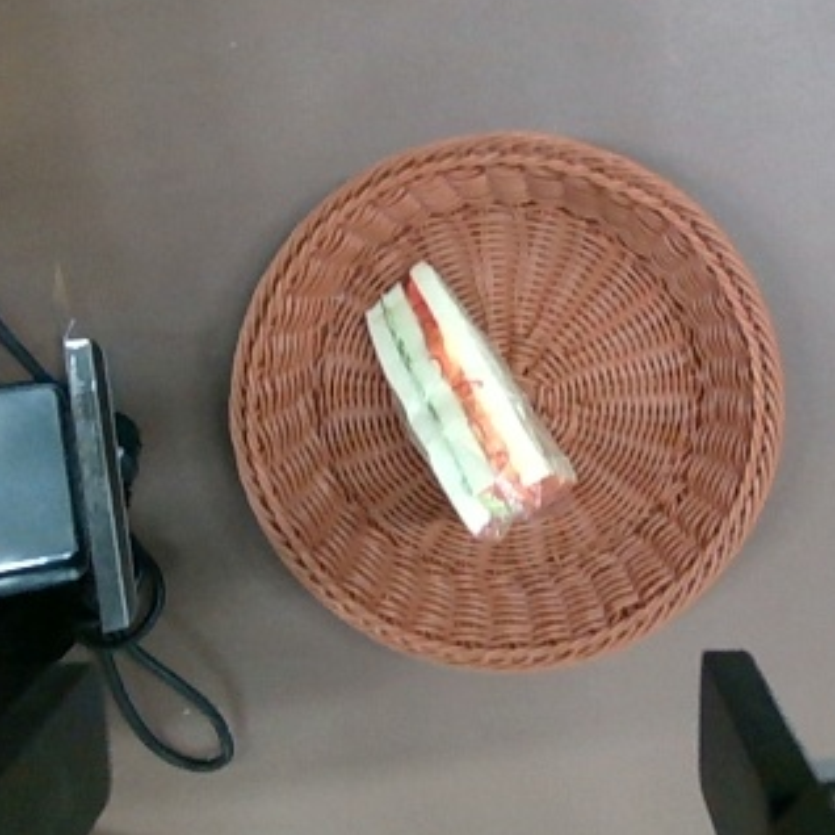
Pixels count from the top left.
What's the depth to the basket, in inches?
23
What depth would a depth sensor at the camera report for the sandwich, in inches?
20
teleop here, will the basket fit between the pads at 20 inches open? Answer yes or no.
yes
